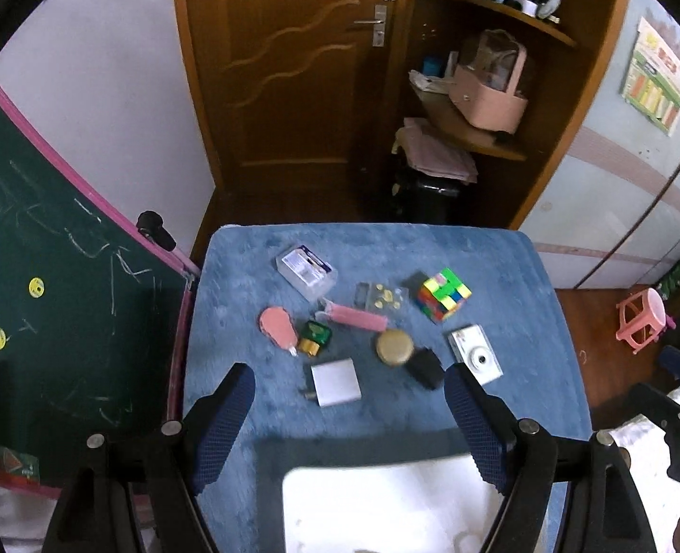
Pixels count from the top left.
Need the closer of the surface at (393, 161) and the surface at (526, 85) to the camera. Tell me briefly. The surface at (526, 85) is closest.
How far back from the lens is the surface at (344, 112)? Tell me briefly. It's about 1148 millimeters away.
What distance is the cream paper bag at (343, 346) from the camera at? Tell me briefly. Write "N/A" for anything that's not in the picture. N/A
